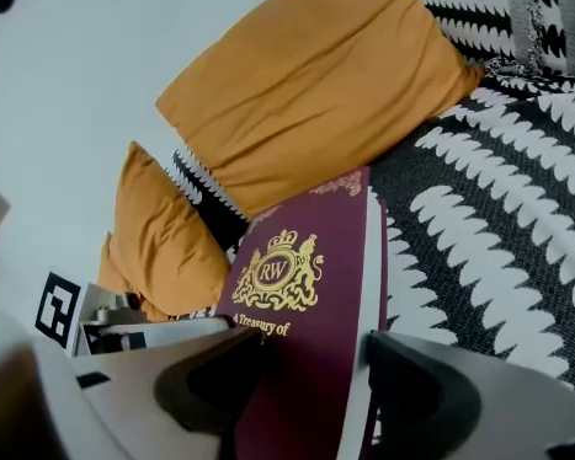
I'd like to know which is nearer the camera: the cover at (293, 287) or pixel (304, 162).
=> The cover at (293, 287), by the look of it.
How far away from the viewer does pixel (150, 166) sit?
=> The depth is 335 millimeters.
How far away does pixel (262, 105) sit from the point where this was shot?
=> It's about 245 millimeters away.
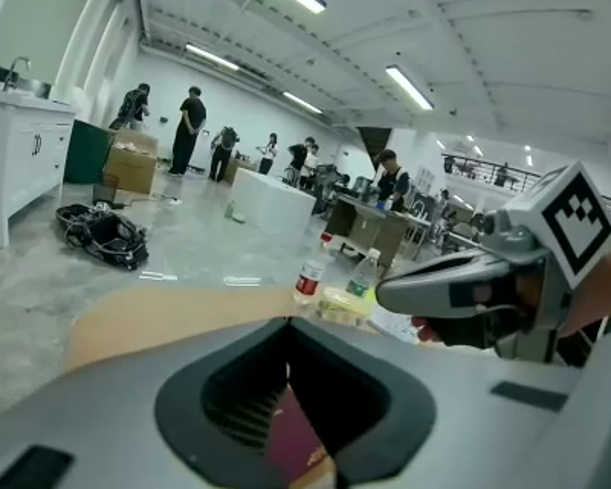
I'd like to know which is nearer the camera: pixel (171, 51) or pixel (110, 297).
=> Pixel (110, 297), by the look of it.
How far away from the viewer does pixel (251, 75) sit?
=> The depth is 4201 millimeters.
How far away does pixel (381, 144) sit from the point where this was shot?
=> It's about 5174 millimeters away.
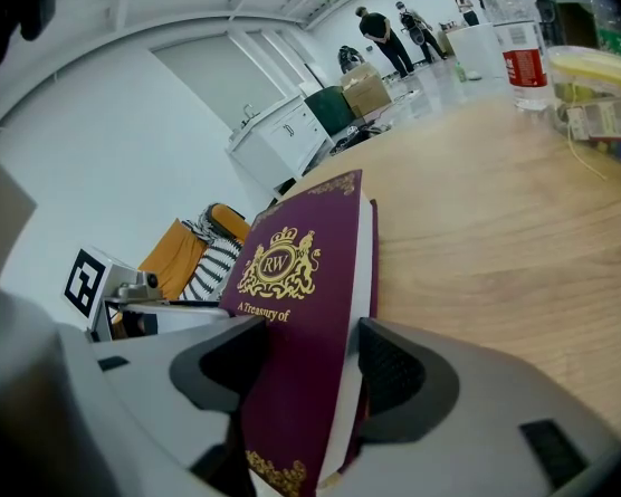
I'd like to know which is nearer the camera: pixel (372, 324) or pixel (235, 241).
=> Pixel (372, 324), by the look of it.
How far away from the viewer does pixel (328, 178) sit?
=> The depth is 326 millimeters.
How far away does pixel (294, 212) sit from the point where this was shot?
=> It's about 129 millimeters away.
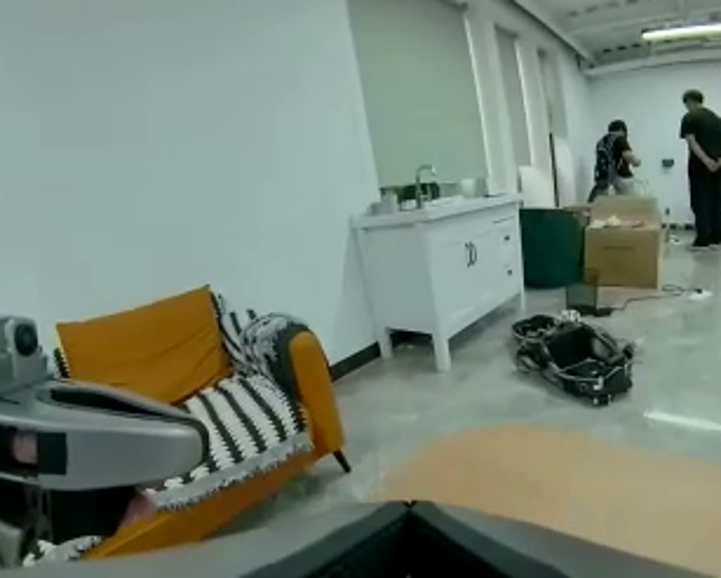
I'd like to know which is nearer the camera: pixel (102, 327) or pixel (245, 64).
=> Pixel (102, 327), by the look of it.
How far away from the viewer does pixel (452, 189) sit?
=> The depth is 2684 millimeters.
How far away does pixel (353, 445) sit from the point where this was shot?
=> It's about 1294 millimeters away.
